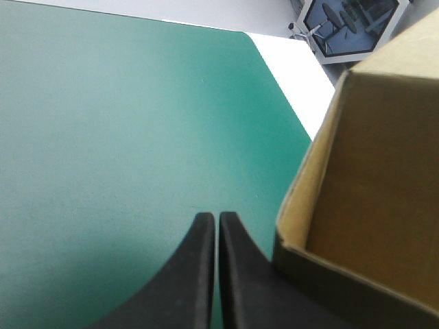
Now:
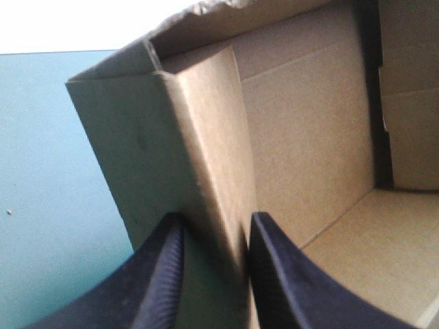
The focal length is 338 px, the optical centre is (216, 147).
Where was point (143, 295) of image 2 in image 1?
on the gripper
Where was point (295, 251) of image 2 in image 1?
on the gripper
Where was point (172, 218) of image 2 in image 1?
on the gripper
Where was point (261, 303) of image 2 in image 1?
on the gripper
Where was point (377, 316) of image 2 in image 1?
on the gripper
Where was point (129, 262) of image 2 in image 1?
on the gripper
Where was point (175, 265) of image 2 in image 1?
on the gripper
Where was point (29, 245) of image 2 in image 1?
out of view
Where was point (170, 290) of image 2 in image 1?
on the gripper
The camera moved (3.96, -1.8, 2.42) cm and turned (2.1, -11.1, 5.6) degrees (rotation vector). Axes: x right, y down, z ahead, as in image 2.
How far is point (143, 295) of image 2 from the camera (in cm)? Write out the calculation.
Same point in image 1: it moves with the camera, so can't triangulate
Depth by eye ≈ 6.8 cm
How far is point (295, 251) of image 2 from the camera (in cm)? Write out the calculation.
Same point in image 1: it moves with the camera, so can't triangulate
Depth by eye ≈ 9.0 cm
